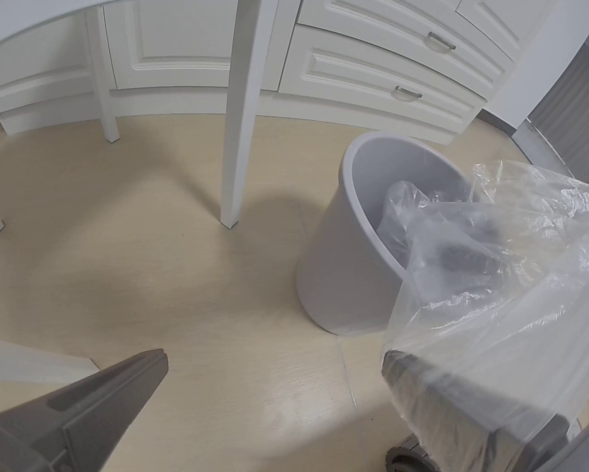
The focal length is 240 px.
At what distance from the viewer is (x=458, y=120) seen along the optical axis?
76.7 cm

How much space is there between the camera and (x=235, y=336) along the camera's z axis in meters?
0.324

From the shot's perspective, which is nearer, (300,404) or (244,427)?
(244,427)

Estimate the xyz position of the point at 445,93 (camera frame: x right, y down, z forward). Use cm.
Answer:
(51.1, -47.1, 64.8)

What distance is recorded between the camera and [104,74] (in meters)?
0.314

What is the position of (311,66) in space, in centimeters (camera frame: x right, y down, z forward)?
(5.1, -42.2, 51.7)

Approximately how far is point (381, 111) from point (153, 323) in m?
0.825

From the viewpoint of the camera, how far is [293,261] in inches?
16.51

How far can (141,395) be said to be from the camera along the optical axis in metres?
0.066

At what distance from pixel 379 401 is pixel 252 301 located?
0.882 feet

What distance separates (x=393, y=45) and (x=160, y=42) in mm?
557

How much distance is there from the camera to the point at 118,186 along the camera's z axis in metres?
0.388

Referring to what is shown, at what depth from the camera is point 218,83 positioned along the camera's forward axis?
1.628 ft

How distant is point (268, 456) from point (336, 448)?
103mm

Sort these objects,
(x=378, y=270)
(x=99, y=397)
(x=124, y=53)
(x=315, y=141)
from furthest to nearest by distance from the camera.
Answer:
(x=315, y=141) → (x=124, y=53) → (x=378, y=270) → (x=99, y=397)

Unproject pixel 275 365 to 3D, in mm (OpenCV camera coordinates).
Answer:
(-25, 189, 319)

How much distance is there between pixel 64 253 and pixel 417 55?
36.63 inches

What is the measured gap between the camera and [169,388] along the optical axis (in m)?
0.258

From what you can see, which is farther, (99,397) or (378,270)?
(378,270)

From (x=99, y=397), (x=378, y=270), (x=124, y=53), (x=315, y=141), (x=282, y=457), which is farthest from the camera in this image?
(x=315, y=141)

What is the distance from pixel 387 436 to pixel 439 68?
2.954 ft

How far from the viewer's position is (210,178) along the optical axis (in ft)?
1.514
